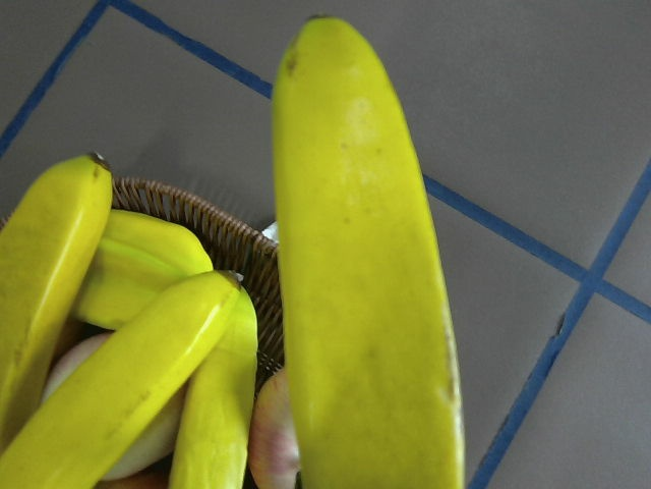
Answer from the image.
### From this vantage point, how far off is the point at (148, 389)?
About 21.3 centimeters.

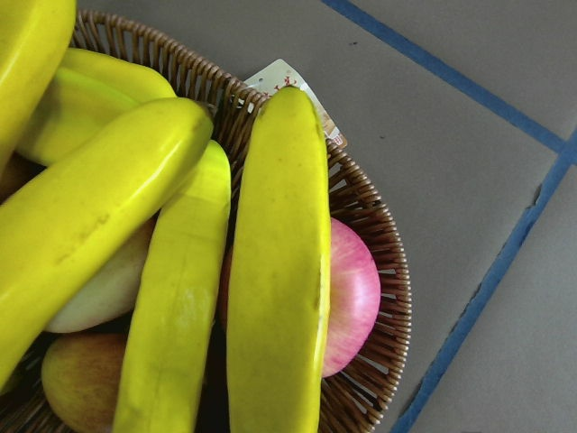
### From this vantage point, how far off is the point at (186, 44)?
About 27.1 centimeters.

